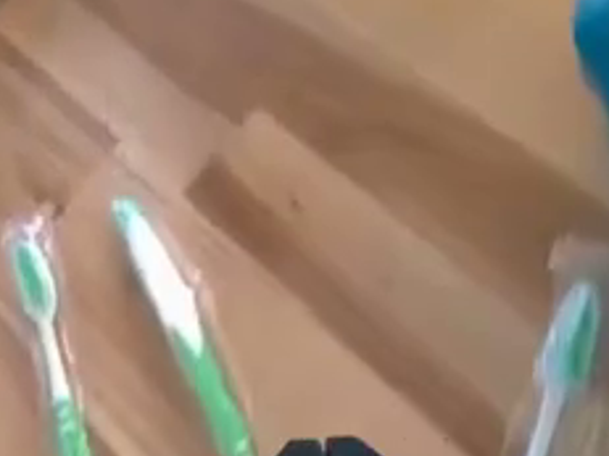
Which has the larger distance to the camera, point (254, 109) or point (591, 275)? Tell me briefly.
Point (254, 109) sits farther back.

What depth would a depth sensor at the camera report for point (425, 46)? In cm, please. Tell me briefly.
Roughly 31.4 cm from the viewpoint.

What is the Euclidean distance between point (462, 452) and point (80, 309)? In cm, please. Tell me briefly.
Around 15.7 cm, point to point.

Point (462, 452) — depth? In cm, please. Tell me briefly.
Maybe 26.6 cm.

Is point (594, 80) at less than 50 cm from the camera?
yes

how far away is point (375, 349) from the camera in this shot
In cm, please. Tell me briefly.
I'd say 28.6 cm.

